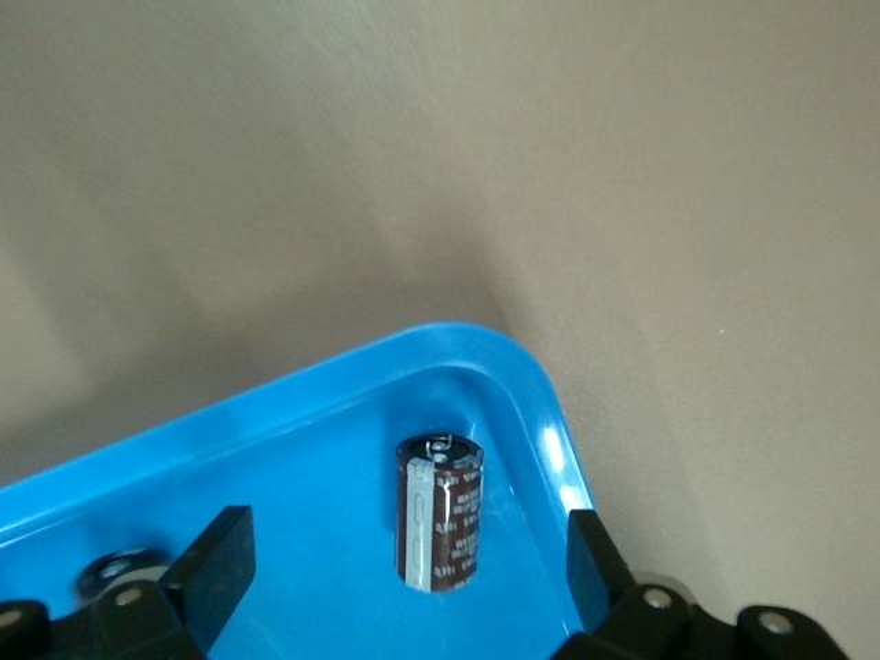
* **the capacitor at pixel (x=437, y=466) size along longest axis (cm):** 5
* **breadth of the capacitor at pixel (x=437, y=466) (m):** 0.03
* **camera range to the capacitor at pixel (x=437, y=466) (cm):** 18
